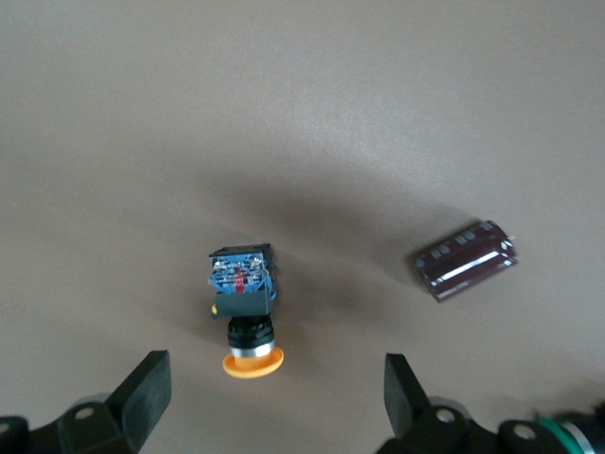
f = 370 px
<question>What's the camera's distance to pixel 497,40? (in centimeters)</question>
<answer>20.6</answer>
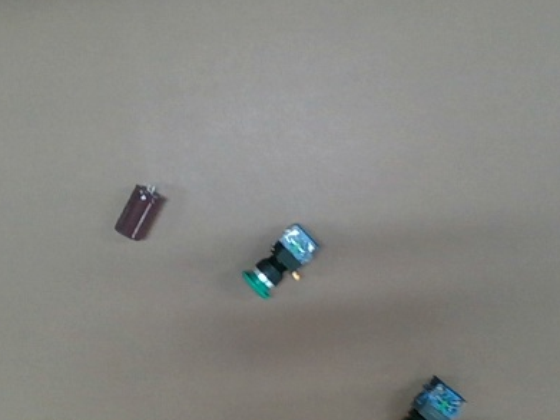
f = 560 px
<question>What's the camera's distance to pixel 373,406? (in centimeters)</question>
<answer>58.3</answer>
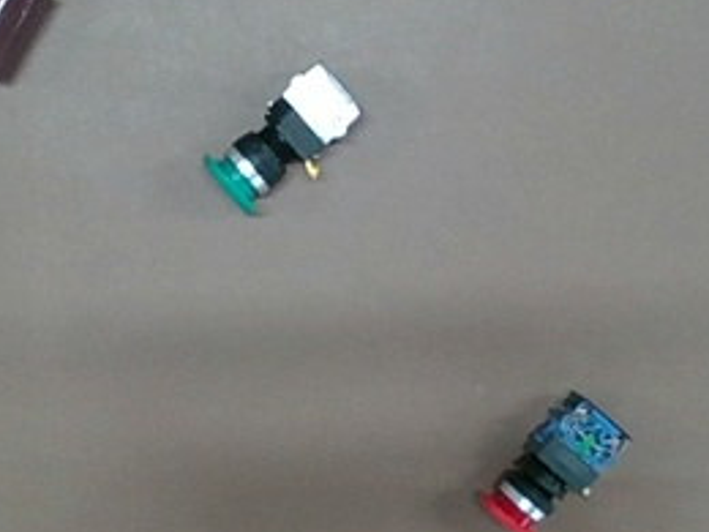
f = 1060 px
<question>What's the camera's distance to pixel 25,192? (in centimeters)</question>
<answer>54.4</answer>
